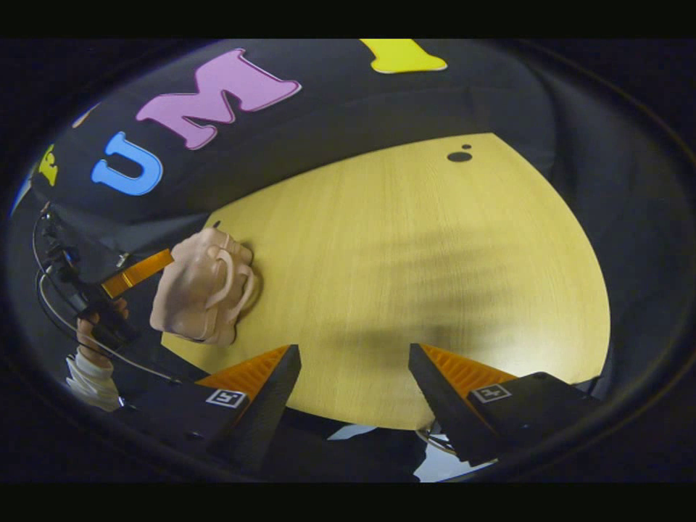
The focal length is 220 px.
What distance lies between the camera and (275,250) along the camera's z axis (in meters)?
0.50

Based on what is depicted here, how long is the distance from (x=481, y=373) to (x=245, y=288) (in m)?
0.47

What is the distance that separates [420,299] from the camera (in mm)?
302

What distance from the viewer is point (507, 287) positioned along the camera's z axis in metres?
0.25

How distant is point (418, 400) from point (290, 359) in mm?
219

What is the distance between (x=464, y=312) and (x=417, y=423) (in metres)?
0.20

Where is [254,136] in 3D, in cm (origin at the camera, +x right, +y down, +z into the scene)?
(-25.5, -40.0, 45.9)

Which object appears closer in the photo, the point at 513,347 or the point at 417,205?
the point at 513,347

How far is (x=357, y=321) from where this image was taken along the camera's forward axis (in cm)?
32.7

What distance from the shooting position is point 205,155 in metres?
0.48

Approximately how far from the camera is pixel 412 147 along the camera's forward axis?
48.2 cm

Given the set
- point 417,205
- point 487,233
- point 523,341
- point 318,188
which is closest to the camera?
point 523,341

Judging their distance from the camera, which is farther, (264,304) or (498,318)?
(264,304)

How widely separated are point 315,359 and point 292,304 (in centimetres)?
12.8

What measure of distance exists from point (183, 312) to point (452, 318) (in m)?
0.46

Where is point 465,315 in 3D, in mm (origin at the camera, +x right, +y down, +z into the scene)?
(162, 81, 261)

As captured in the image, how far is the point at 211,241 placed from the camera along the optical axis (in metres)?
0.40

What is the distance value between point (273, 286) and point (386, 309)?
0.25 meters

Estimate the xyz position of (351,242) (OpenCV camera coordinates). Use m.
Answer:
(0.007, -0.039, 0.409)

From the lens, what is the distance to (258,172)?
2.035 feet

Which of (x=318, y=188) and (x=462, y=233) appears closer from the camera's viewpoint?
(x=462, y=233)

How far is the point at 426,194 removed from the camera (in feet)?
1.27

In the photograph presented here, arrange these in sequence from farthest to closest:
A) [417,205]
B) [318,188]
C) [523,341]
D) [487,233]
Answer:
1. [318,188]
2. [417,205]
3. [487,233]
4. [523,341]
